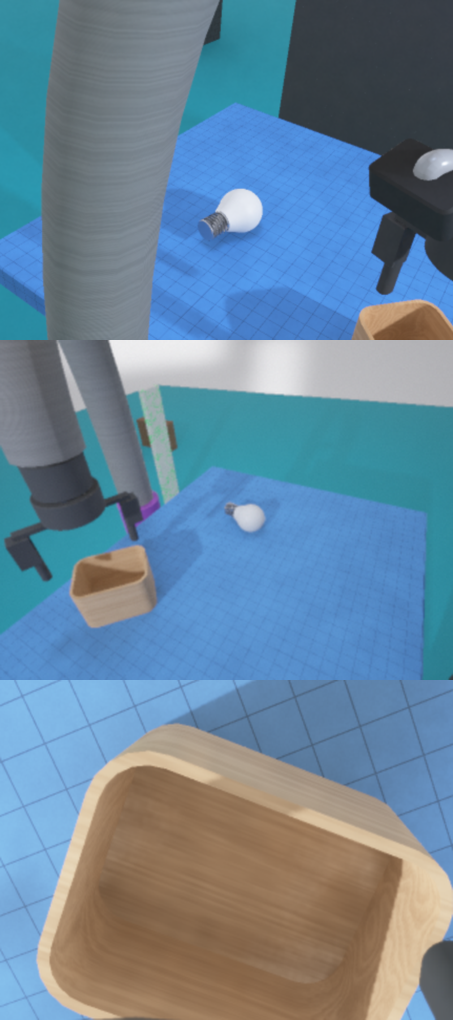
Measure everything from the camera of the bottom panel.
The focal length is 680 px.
Question: How far from the camera would you say the bin at (242, 901) is? Answer in a sentence.
Answer: The bin at (242, 901) appears at a camera distance of 24.4 cm.

Question: I'm wondering how far point (205, 917) is from the bin at (242, 901). Answer in a sentence.
Answer: The segment joining the bin at (242, 901) and point (205, 917) has a length of 1.5 cm.

Question: How far away does point (1, 992) sit from the point where this was shot? Answer in a sentence.
Answer: The camera is separated from point (1, 992) by 26.1 cm.

